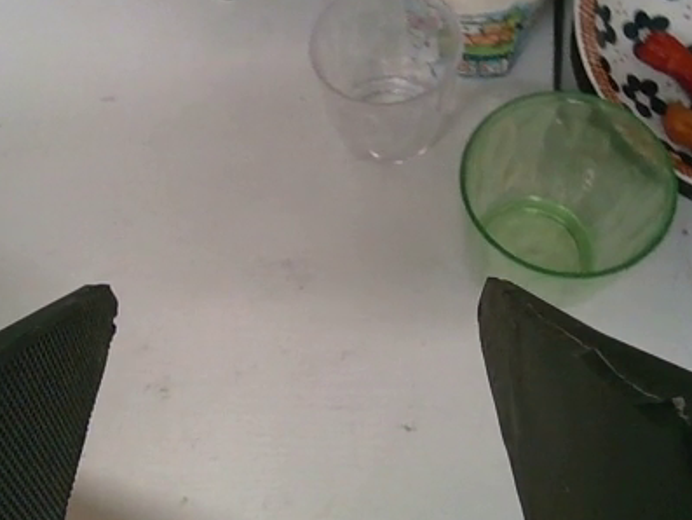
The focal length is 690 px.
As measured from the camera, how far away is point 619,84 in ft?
1.131

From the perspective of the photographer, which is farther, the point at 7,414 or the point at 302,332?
the point at 302,332

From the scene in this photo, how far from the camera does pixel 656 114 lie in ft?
1.142

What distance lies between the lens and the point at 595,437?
96mm

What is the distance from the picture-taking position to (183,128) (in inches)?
15.91

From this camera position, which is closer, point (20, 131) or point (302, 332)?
point (302, 332)

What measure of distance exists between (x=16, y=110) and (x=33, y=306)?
136 mm

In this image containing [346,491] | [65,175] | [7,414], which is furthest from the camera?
[65,175]

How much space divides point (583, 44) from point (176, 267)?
0.237 meters

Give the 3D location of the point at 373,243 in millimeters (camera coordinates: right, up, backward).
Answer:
(14, 9, -369)

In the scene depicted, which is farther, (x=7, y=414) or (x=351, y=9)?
(x=351, y=9)

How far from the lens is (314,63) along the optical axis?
1.053 feet

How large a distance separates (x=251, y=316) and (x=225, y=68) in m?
0.162

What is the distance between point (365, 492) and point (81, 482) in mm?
140

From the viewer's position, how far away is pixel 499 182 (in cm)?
34.7

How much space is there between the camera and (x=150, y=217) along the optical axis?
0.384m

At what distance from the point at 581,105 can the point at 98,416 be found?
273mm

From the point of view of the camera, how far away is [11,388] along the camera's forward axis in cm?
9.9

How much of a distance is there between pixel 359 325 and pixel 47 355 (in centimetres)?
24.9

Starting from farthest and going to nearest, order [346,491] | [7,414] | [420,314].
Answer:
[420,314] → [346,491] → [7,414]

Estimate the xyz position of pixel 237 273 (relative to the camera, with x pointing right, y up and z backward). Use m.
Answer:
(-0.059, -0.007, -0.369)

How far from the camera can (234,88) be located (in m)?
0.412

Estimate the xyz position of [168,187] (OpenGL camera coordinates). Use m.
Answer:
(-0.104, 0.042, -0.390)
